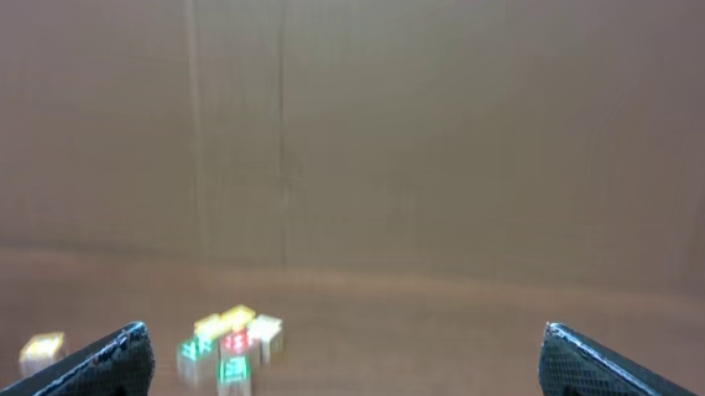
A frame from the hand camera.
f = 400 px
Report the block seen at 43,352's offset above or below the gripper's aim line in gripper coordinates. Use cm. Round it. down 24
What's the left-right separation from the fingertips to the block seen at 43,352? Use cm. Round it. left 30
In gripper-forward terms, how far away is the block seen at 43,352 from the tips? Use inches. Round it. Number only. 9
